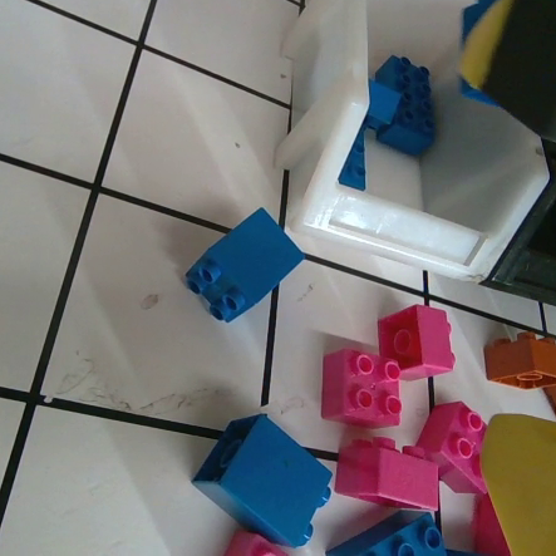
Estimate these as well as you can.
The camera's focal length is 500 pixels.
If a flash went off at the camera, which object would its light reach last, the blue lego at 257,473 or the blue brick at 411,132? -> the blue brick
In the OpenGL convention, where the camera looks down the negative z axis, which object has a z value nearer to zero, the blue brick at 411,132 or the blue lego at 257,473? -> the blue lego
If a finger tracing straight across the picture must touch the blue brick at 411,132 before the blue lego at 257,473, does it start from the right or left? -> right
To grab the blue lego at 257,473 from the side while staying clear of the blue brick at 411,132, approach from its left or right side, camera's view? -> left
